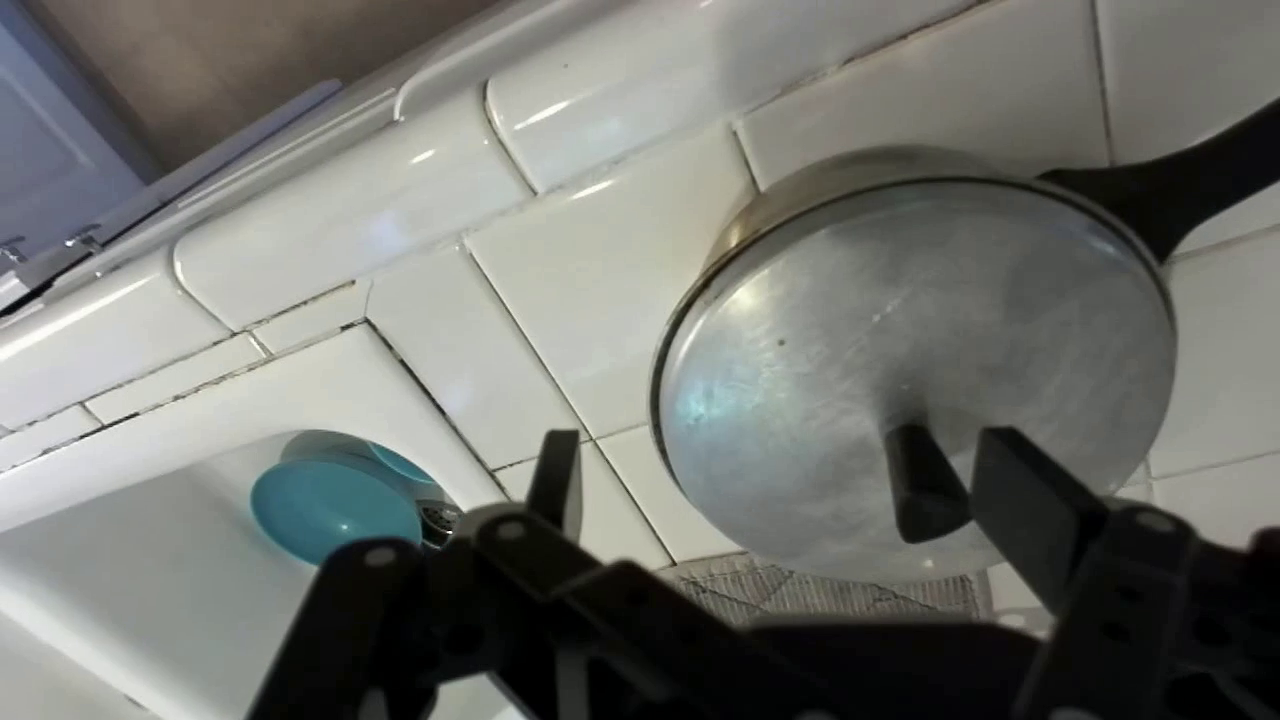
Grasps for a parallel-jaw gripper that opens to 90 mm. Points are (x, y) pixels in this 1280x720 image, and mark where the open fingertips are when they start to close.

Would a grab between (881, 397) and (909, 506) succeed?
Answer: Yes

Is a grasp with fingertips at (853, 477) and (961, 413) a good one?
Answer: Yes

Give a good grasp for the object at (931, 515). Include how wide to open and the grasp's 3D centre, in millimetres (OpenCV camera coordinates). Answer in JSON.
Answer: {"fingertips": [[841, 469], [984, 432]], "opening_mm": 41, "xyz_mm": [77, 25, 212]}

